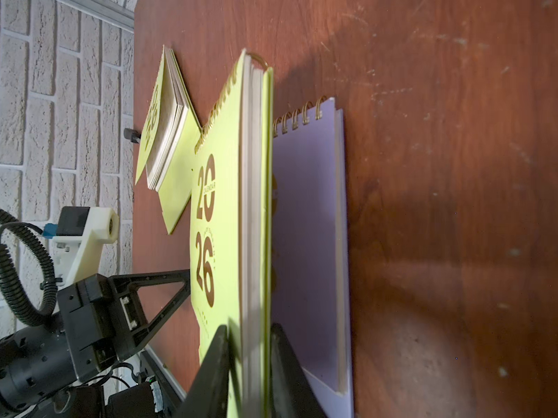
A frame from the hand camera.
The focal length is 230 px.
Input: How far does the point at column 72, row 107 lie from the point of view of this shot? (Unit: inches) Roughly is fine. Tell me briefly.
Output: From the lens, the point at column 72, row 107 is about 20 inches away.
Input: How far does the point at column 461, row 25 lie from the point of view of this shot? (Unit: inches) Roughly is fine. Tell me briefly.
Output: From the lens, the point at column 461, row 25 is about 4 inches away.
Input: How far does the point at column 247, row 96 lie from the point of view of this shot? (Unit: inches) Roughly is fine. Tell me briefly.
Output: From the lens, the point at column 247, row 96 is about 3 inches away.
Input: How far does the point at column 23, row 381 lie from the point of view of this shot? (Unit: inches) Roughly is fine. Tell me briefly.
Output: From the lens, the point at column 23, row 381 is about 6 inches away.
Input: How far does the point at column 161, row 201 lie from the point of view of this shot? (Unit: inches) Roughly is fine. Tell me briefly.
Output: From the lens, the point at column 161, row 201 is about 13 inches away.
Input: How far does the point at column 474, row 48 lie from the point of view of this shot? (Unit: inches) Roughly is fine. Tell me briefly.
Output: From the lens, the point at column 474, row 48 is about 4 inches away.
